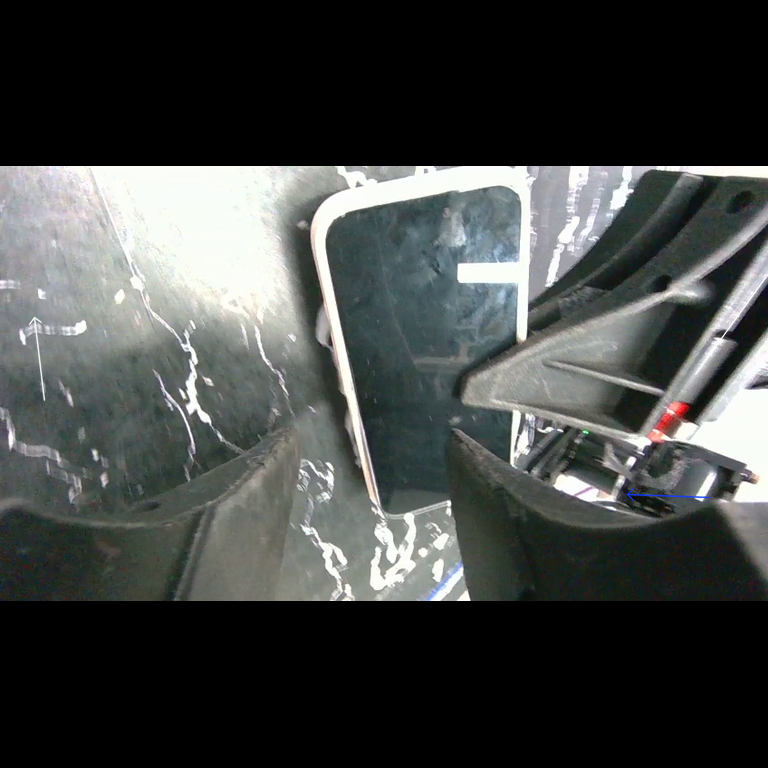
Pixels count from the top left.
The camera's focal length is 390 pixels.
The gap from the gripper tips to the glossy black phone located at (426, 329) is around 45 mm.
